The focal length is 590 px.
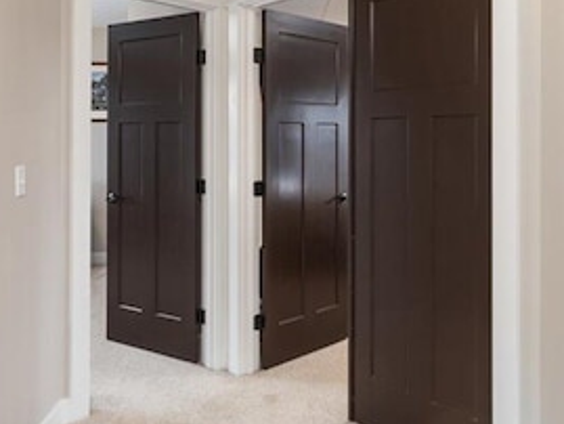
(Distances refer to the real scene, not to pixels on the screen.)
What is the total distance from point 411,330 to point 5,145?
5.94ft

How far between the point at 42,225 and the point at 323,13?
2.50m

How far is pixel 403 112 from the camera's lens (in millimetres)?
2504

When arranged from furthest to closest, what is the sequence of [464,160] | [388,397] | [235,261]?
1. [235,261]
2. [388,397]
3. [464,160]

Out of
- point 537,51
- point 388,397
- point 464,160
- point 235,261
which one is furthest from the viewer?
point 235,261

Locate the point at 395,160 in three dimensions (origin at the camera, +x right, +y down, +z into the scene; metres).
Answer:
(0.50, -0.24, 2.57)

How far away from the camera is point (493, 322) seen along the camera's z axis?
7.14 ft

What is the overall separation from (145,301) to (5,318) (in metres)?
1.59

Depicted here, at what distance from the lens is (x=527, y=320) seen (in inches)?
82.1

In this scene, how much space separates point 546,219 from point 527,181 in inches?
5.7

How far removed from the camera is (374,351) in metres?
2.81

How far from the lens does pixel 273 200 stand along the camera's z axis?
136 inches

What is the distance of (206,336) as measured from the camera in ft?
11.7

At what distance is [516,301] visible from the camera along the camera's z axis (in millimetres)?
2094

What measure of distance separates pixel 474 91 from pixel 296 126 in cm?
148

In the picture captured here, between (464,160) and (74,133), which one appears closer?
(464,160)

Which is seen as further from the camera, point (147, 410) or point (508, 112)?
point (147, 410)

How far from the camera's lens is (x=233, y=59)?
324cm

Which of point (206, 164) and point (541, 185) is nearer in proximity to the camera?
point (541, 185)

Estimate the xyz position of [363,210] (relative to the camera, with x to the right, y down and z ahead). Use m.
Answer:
(0.38, -0.02, 2.77)

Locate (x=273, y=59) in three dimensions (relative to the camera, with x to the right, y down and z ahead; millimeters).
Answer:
(-49, -897, 3343)

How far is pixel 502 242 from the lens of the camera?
2107mm

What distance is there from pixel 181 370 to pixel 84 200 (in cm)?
125
